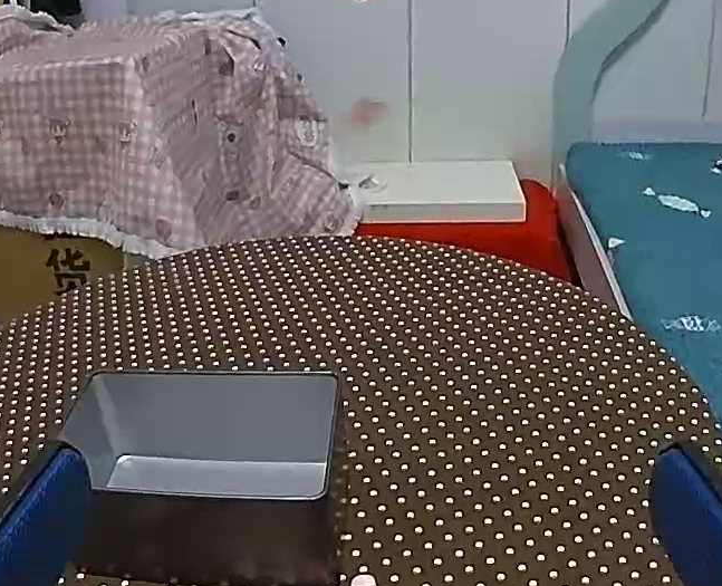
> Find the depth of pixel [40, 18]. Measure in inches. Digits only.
55.1
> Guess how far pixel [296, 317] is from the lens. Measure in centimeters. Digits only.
55.1
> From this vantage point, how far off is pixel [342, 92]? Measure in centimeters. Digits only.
174.3
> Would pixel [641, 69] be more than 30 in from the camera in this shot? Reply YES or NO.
YES.
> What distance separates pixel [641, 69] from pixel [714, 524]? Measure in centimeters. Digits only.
176.4
